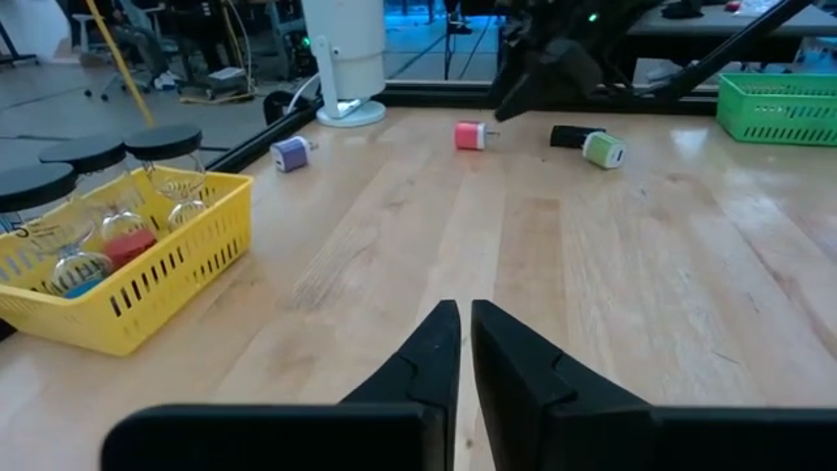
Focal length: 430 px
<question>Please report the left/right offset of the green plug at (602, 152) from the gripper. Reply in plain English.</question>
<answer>My estimate is 177 mm right.</answer>
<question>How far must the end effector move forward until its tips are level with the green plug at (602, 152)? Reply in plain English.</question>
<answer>Still 350 mm.</answer>
